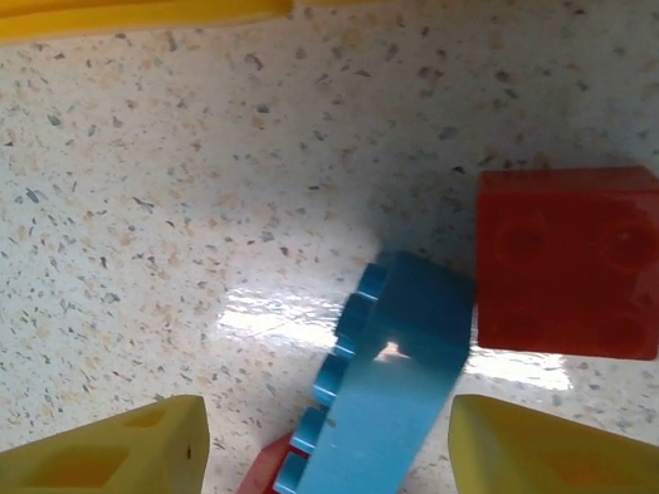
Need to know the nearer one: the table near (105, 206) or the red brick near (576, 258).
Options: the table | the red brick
the red brick
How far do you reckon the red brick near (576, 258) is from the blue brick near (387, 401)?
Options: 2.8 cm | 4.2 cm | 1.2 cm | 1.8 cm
4.2 cm
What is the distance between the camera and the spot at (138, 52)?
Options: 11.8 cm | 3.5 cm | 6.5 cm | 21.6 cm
11.8 cm
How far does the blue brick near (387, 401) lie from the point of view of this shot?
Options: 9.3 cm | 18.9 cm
9.3 cm
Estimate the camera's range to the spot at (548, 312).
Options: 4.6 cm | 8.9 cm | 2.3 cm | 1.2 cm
8.9 cm
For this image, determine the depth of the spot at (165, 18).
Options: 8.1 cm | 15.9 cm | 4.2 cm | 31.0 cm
8.1 cm
